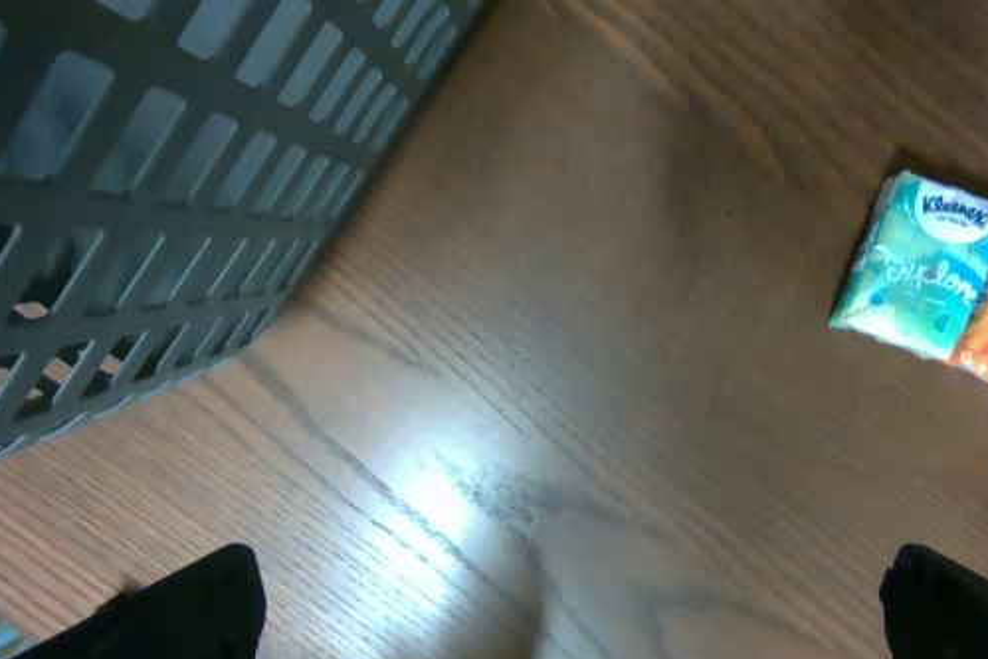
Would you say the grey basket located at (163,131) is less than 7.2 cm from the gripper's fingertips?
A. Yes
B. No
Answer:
B
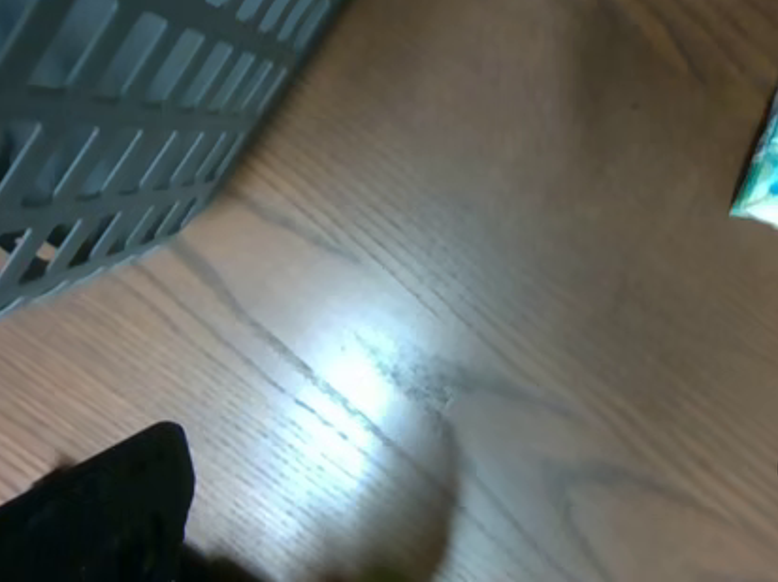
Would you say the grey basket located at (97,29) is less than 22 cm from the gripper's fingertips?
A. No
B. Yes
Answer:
B
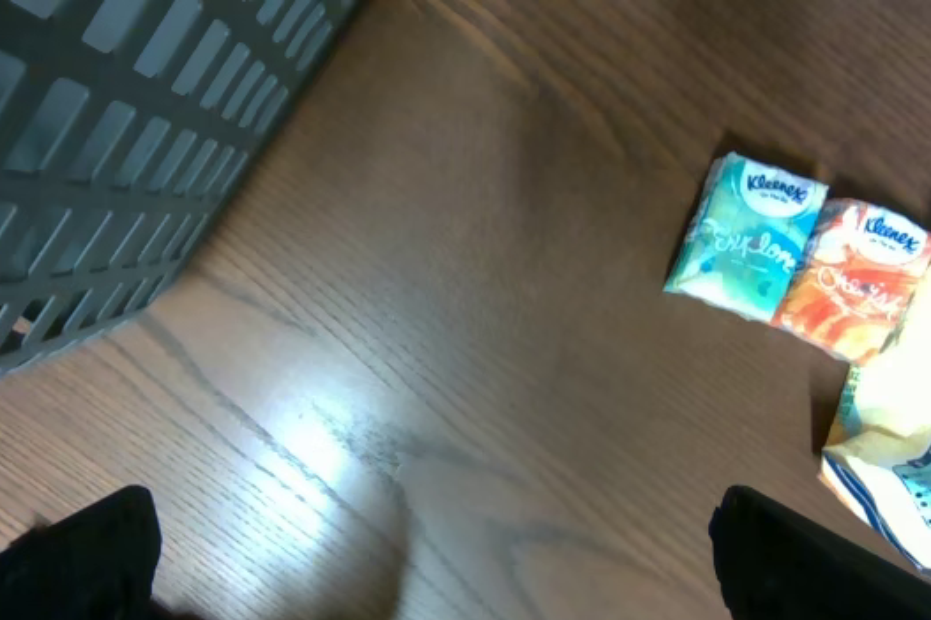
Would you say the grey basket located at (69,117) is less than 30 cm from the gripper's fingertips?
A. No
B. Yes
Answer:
B
